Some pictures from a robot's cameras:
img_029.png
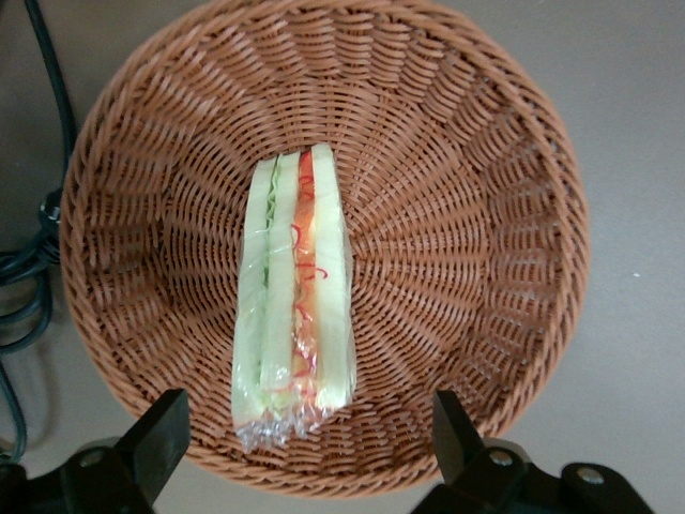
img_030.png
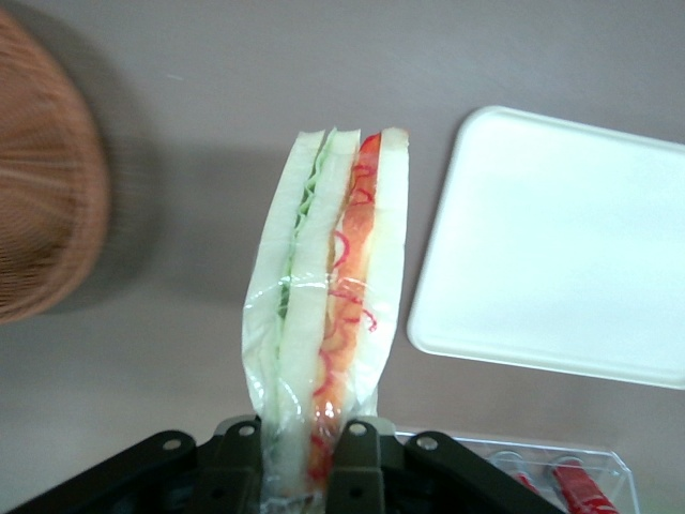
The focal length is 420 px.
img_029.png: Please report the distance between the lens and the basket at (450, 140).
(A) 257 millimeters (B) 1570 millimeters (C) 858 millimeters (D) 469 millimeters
A
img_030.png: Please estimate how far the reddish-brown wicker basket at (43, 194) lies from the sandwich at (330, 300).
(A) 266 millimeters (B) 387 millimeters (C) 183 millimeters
B
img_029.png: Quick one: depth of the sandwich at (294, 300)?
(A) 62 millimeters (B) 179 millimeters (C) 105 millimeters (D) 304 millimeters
B
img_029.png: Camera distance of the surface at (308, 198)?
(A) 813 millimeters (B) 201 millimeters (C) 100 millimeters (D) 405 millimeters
B
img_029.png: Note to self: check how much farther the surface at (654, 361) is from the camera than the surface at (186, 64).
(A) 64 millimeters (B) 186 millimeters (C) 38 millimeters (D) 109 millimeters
A
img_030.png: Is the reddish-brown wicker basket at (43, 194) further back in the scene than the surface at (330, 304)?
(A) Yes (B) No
A
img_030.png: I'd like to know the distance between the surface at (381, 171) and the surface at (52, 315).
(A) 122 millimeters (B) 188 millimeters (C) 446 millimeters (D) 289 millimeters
C
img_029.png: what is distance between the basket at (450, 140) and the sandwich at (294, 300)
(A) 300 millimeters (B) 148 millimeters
B
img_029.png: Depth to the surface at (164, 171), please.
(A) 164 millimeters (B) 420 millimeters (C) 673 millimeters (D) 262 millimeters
D
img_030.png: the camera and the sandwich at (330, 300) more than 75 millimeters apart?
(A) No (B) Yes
B
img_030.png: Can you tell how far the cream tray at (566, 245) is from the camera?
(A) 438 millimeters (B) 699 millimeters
A
